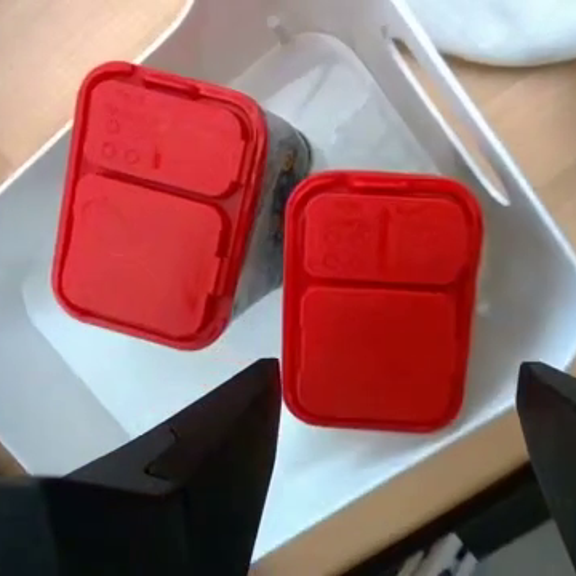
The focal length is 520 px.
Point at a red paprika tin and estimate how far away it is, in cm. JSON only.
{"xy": [383, 229], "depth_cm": 12.5}
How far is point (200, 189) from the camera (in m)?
0.124
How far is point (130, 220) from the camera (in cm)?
12.7
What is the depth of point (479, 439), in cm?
23.4
